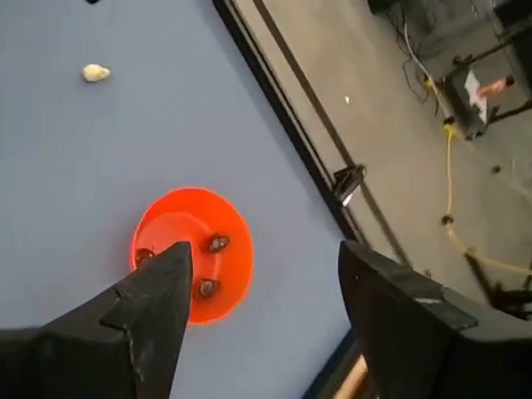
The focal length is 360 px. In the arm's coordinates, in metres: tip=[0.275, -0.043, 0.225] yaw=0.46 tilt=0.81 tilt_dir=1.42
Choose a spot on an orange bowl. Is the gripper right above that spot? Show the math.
Orange bowl: pixel (190, 215)
Where the gripper would land: (103, 285)
Gap right in the image ~ 0.077 m
Gap up in the image ~ 0.069 m
Image right, in the arm's axes = (cos(yaw), sin(yaw)) = (cos(0.46), sin(0.46)) = (0.896, 0.444)
Image up, in the arm's axes = (-sin(yaw), cos(yaw)) = (-0.444, 0.896)
Move = gap right * image right + gap up * image up = 0.077 * (0.896, 0.444) + 0.069 * (-0.444, 0.896) = (0.038, 0.096) m
Goal = tip + move = (0.275, -0.043) + (0.038, 0.096) = (0.313, 0.053) m
Length of the move = sqrt(0.038**2 + 0.096**2) = 0.103 m
Lined up (within 0.02 m)? 0.103 >= 0.02, so no
